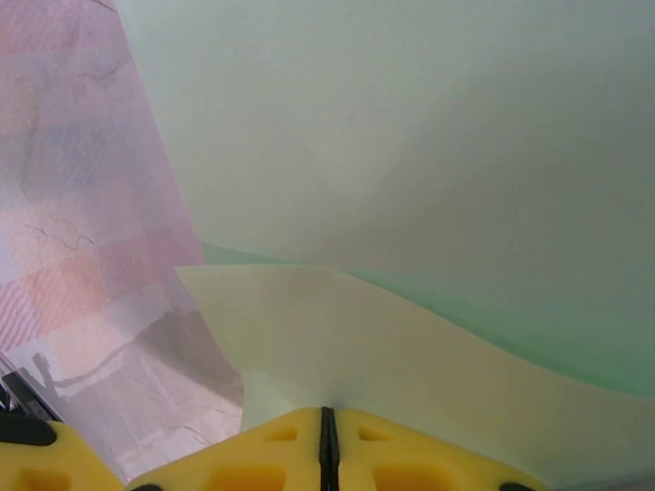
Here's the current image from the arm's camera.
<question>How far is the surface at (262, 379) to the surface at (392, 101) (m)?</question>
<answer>~0.071 meters.</answer>
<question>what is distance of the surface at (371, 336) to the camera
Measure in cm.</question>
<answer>~7.7 centimeters.</answer>
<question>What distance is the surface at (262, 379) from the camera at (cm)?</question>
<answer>~10.7 centimeters.</answer>
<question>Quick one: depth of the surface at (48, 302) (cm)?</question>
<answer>~22.7 centimeters.</answer>
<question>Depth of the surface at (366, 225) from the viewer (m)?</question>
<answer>~0.069 meters.</answer>
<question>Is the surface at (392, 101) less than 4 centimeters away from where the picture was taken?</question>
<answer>No.</answer>
